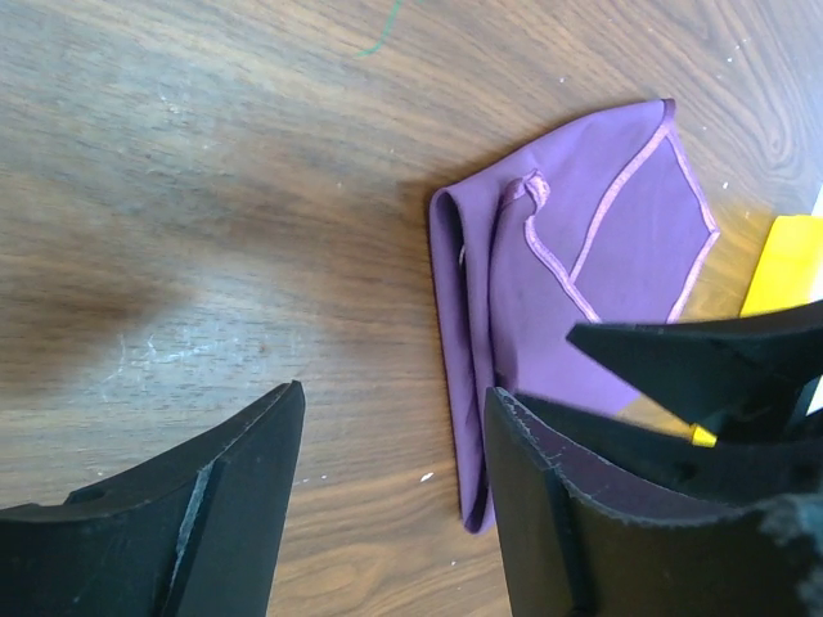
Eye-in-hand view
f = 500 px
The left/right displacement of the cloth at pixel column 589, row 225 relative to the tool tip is 5 in right.
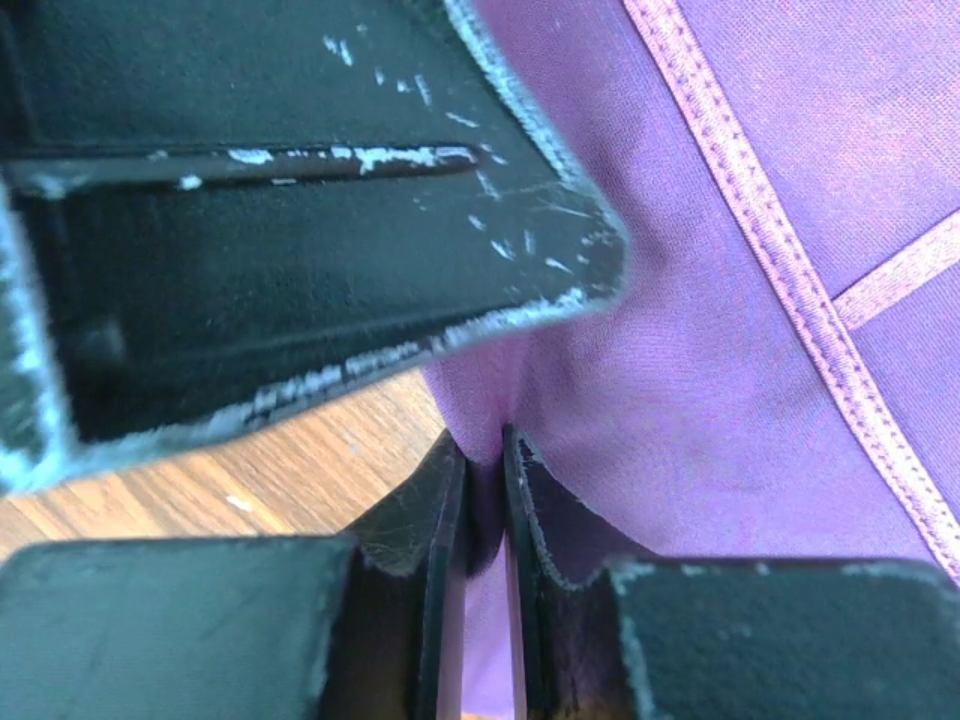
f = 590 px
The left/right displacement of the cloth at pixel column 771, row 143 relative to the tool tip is 2 in right.
